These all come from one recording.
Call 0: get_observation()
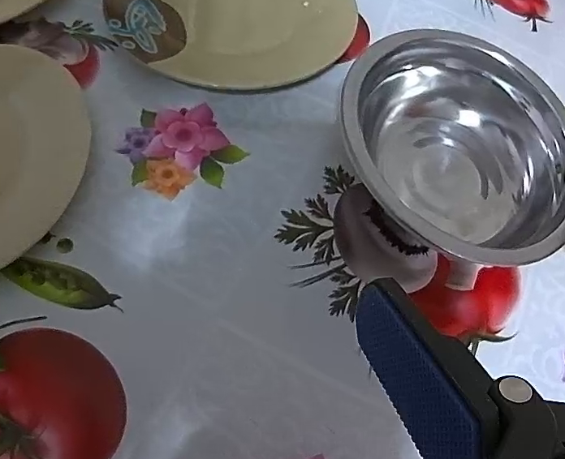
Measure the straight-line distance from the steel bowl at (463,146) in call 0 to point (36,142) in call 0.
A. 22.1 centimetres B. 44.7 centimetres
A
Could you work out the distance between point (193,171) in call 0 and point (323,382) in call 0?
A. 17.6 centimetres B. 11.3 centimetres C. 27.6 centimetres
B
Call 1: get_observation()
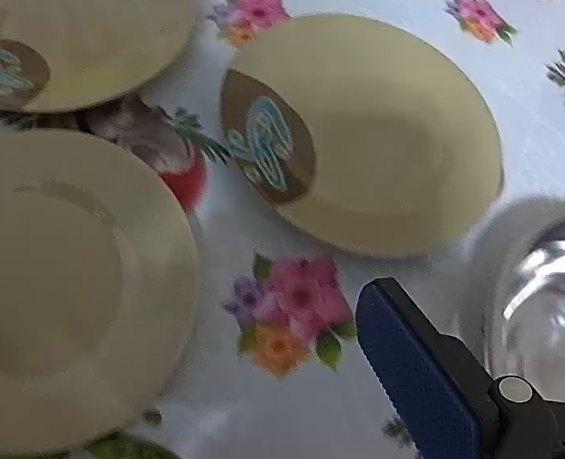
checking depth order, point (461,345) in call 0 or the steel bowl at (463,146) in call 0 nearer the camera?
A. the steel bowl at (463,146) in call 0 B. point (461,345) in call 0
B
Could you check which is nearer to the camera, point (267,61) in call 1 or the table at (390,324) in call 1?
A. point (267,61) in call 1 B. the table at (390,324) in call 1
B
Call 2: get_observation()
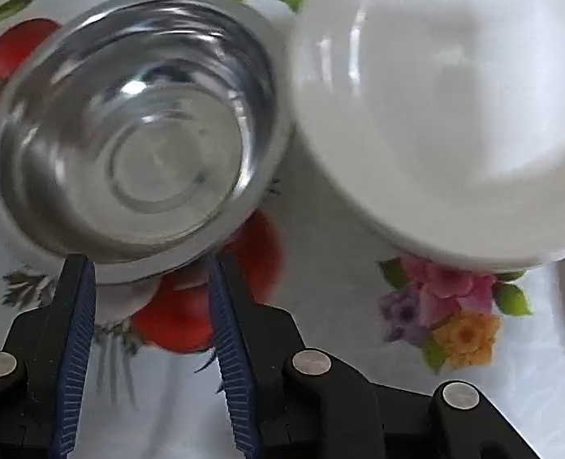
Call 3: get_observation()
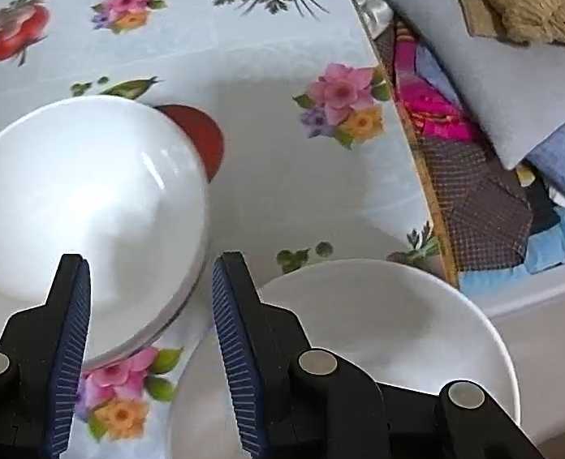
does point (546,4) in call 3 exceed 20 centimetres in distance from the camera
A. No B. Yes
B
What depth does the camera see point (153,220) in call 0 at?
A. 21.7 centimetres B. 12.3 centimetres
A
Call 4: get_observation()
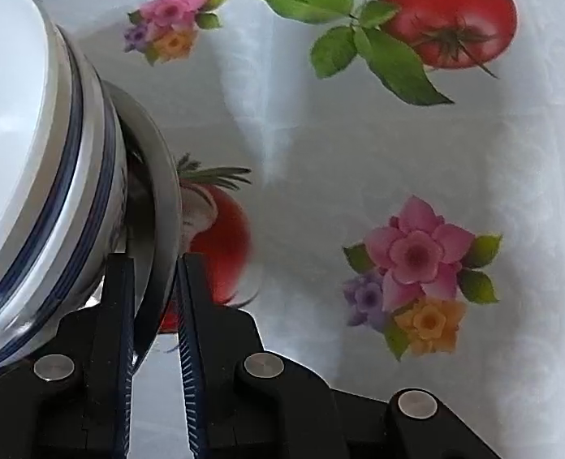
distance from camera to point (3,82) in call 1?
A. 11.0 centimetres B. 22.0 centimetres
B
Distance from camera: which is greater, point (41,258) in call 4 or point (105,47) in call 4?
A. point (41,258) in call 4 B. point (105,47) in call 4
B
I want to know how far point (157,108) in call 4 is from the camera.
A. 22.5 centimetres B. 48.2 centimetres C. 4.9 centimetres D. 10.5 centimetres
A
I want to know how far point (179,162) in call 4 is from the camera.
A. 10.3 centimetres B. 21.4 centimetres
B
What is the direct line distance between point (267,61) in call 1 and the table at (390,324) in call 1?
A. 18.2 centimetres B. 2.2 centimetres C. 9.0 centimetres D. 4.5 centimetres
A
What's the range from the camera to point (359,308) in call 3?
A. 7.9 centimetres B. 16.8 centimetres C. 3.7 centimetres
B
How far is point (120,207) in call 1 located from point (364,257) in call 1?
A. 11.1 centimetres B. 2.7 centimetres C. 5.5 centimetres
A
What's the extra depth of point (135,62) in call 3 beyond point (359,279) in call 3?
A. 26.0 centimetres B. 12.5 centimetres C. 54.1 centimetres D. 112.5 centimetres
B
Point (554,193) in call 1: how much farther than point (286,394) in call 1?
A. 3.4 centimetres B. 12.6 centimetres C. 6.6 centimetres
C
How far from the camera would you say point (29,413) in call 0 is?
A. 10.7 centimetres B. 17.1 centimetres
B
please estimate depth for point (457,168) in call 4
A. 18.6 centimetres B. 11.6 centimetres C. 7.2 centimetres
A
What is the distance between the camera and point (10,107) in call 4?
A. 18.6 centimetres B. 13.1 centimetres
B
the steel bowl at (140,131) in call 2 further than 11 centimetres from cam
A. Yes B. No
A
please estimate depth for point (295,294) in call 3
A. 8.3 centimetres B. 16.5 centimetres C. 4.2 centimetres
B
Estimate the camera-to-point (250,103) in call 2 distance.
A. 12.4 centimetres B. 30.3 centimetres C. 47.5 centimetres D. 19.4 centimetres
D
